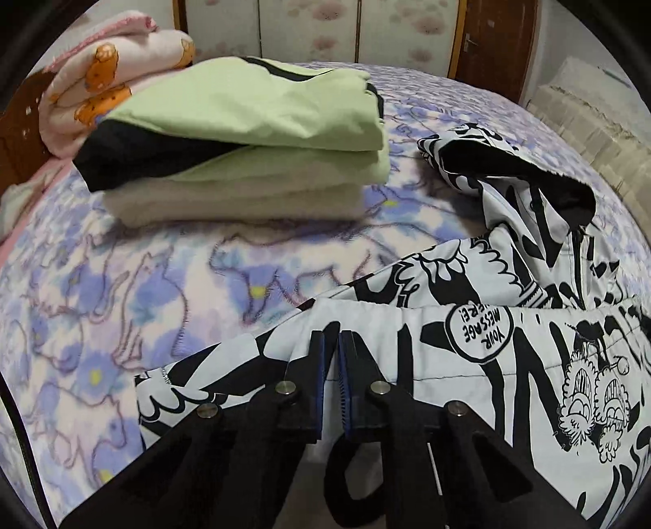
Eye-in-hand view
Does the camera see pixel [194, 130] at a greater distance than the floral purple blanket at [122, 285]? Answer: no
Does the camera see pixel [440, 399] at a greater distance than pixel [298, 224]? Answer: no
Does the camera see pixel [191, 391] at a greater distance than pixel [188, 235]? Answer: no
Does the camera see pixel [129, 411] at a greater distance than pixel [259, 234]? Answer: no
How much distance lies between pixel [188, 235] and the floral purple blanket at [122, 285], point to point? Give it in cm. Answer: 7.5
